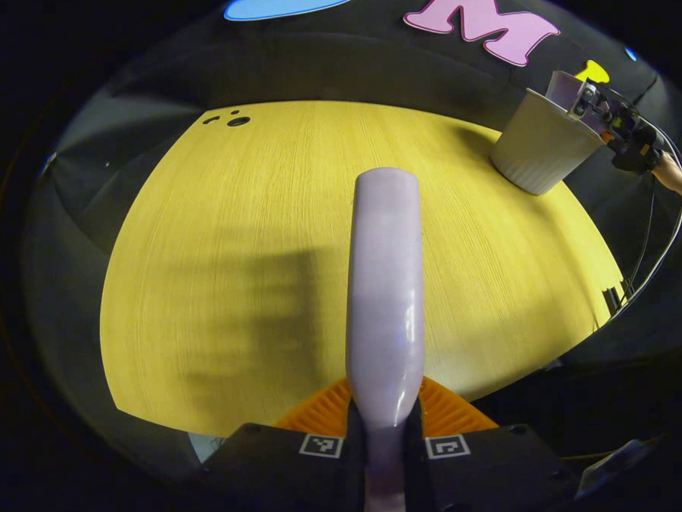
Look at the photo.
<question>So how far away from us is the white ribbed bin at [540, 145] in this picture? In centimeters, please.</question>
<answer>I'd estimate 30.3 cm.</answer>
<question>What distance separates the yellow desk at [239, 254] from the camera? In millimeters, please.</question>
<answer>Estimated at 271 mm.</answer>
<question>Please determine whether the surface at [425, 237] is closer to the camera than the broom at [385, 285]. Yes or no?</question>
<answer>No</answer>
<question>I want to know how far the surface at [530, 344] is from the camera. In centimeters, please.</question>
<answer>Somewhere near 23.7 cm.</answer>
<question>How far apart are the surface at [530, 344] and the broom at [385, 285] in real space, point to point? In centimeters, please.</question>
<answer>Somewhere around 29.4 cm.</answer>
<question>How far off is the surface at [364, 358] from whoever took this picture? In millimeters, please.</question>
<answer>The surface at [364, 358] sits about 101 mm away.</answer>
